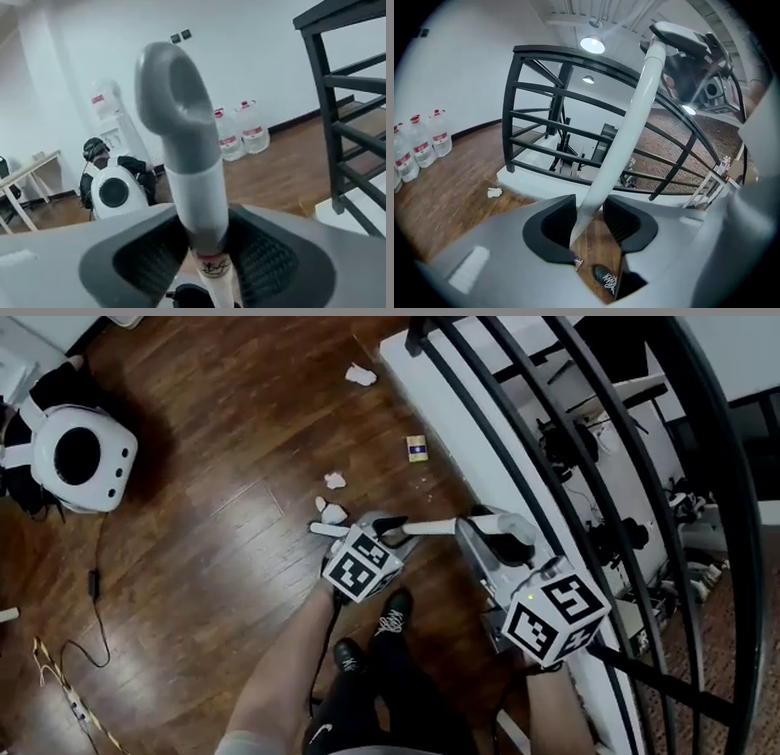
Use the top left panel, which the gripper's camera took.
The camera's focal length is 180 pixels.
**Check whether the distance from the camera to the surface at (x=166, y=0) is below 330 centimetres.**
Yes

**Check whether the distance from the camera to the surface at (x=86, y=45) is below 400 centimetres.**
Yes

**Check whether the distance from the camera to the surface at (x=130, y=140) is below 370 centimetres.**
Yes

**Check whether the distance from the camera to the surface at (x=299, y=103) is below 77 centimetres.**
No

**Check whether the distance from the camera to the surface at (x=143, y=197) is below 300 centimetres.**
Yes

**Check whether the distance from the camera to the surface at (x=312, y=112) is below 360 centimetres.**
Yes

